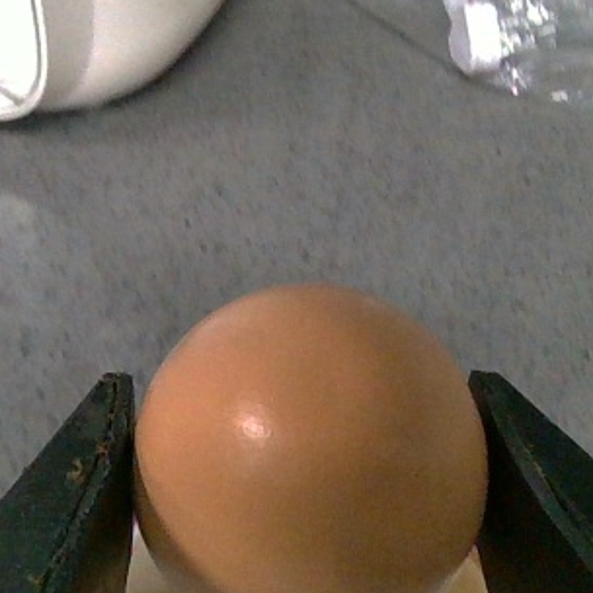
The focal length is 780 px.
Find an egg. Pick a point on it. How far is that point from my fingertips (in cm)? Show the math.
Where the fingertips would meet: pixel (281, 400), depth ≈ 10.0 cm
Egg: pixel (311, 449), depth ≈ 7.9 cm
Forward = object depth - fingertip depth = 7.9 - 10.0 = -2.1 cm
Right of the fingertips ≈ 0.1 cm
Down from the fingertips ≈ 0.0 cm
Straight-line distance = √(forward² + right² + down²) = √((-2.1)² + 0.1² + 0.0²) = 2.1 cm
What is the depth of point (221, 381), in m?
0.09
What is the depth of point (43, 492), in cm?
7.5
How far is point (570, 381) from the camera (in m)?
0.27
